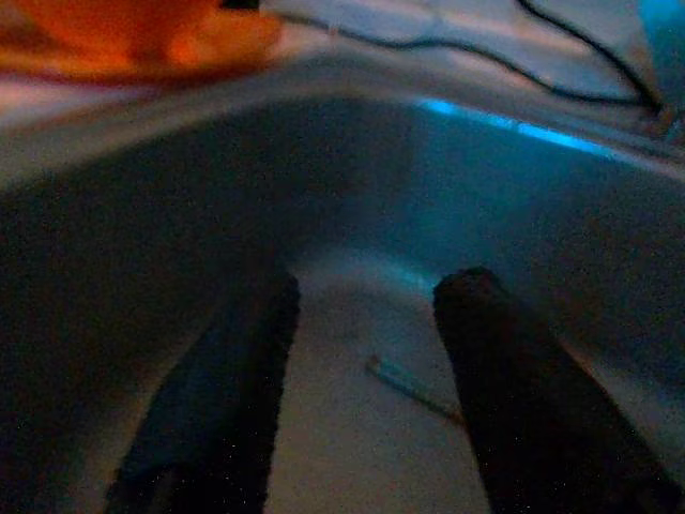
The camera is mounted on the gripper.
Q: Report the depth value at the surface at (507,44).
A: Estimated at 32.9 cm.
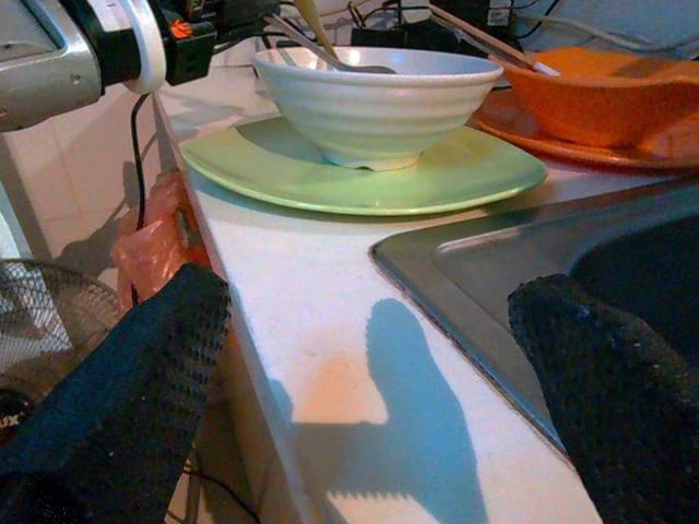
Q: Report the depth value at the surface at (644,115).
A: Estimated at 30.9 cm.
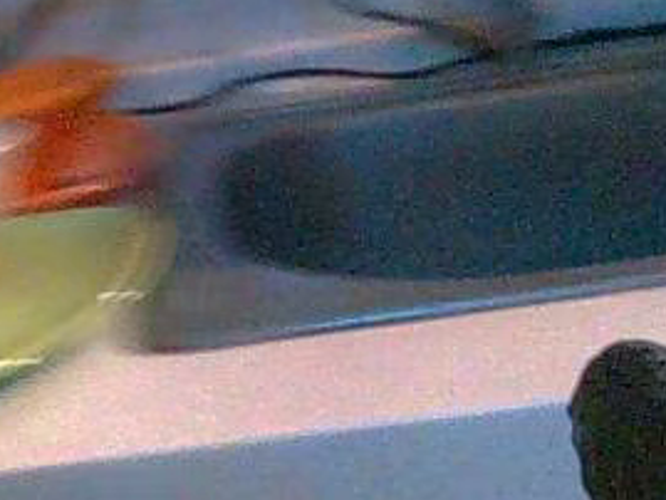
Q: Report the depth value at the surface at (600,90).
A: Estimated at 69.3 cm.
